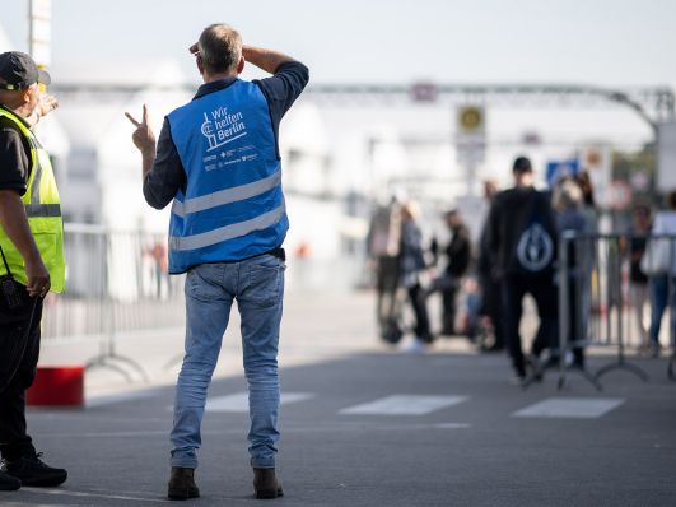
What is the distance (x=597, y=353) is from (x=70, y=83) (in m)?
41.3

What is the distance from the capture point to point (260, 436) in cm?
699

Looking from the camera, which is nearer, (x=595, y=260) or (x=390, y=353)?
(x=595, y=260)

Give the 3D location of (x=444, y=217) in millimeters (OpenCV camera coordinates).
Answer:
(1572, -534, 24188)

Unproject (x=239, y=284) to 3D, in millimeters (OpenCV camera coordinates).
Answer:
(-418, 133, 6988)

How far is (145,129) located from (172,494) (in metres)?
1.62

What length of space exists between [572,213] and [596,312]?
236 centimetres

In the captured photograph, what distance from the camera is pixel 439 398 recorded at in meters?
13.5

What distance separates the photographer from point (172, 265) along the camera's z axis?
708 centimetres

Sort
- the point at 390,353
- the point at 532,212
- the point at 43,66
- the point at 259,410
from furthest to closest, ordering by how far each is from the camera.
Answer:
1. the point at 390,353
2. the point at 532,212
3. the point at 43,66
4. the point at 259,410

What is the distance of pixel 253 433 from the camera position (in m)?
7.00

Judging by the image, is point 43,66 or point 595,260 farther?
point 595,260

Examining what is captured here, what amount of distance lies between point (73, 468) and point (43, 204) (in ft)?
4.69

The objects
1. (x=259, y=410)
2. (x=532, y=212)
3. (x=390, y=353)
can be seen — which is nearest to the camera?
(x=259, y=410)

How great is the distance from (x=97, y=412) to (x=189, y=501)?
5063 millimetres

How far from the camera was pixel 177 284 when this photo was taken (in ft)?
56.1

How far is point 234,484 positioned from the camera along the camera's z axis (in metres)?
7.50

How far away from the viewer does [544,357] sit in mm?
17028

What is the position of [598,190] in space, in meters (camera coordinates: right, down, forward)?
(7.73, -1.87, 48.84)

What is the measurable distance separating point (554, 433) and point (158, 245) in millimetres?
7244

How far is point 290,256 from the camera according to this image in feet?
227

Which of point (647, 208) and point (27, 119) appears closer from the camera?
point (27, 119)

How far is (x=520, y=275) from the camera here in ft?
48.7
